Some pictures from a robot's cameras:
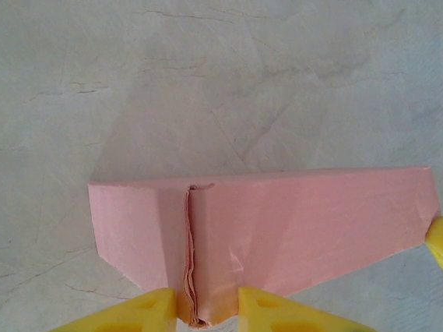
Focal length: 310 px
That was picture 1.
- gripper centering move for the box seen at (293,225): Right 30 millimetres; up 16 millimetres.
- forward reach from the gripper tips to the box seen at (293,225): 19 millimetres.
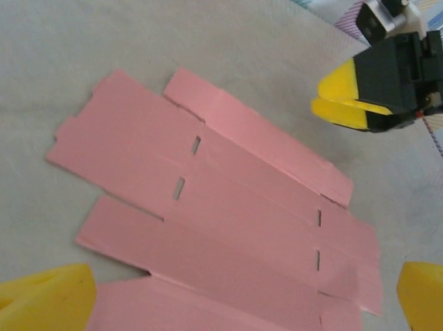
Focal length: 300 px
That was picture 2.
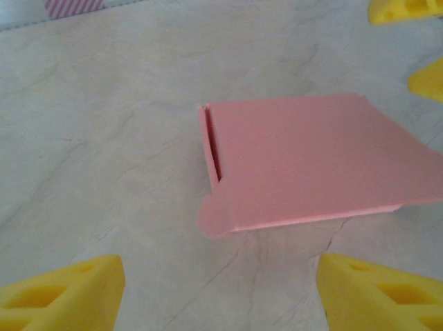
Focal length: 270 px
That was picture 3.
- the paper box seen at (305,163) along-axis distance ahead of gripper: 96 millimetres.
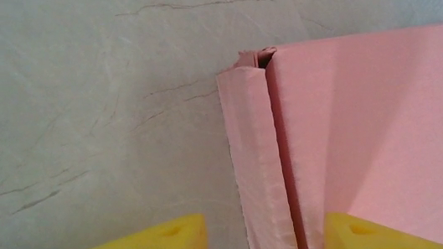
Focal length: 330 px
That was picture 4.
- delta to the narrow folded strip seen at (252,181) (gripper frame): Left 3 millimetres; up 6 millimetres; forward 14 millimetres.
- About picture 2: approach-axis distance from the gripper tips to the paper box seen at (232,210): 140 millimetres.
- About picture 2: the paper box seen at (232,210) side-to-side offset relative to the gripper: Left 9 millimetres.
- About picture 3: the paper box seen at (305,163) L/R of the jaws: Right.
